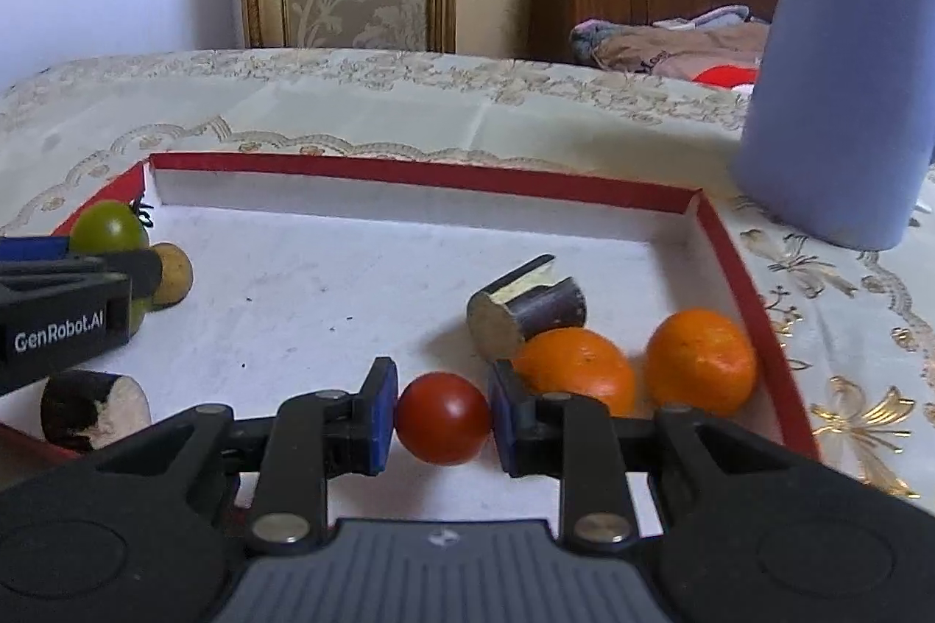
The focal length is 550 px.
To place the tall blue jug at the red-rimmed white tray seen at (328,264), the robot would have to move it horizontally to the left in the image.
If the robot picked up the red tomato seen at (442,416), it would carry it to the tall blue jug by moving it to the right in the frame.
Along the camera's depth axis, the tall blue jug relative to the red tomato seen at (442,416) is farther.
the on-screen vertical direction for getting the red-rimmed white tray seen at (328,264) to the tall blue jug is up
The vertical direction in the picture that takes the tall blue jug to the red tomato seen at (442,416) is down.
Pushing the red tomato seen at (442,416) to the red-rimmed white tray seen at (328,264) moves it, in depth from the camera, farther
